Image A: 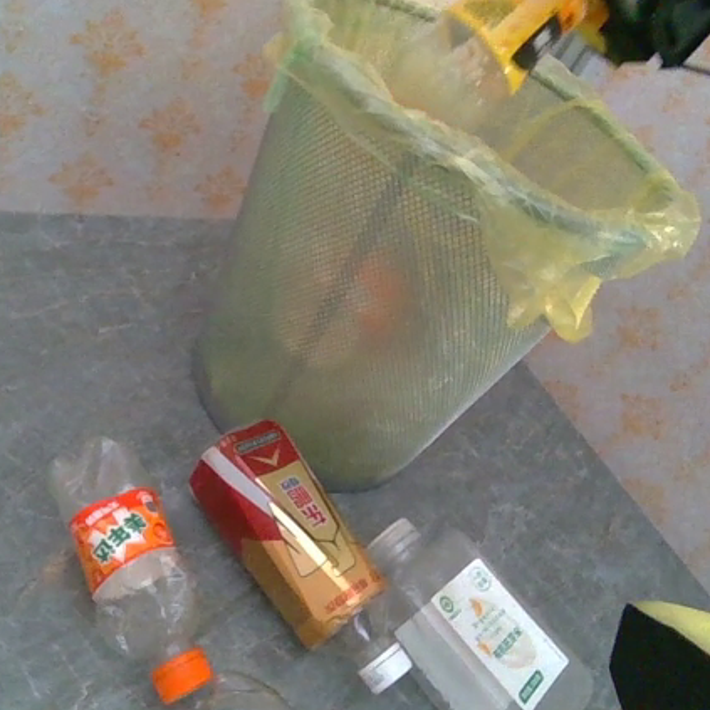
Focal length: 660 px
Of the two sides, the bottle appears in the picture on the left.
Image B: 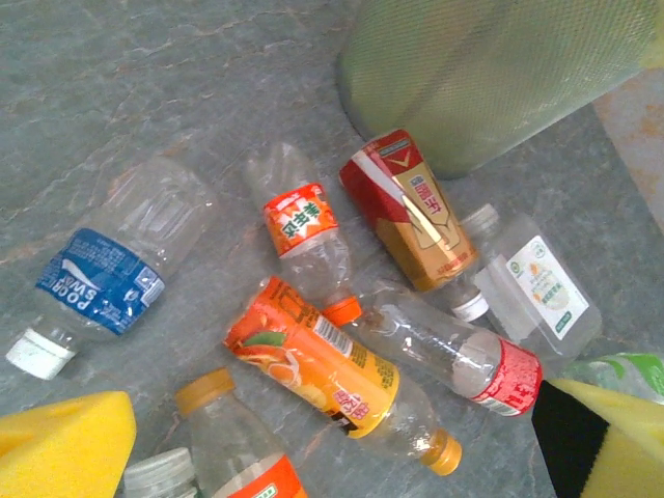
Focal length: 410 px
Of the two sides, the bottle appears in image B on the left.
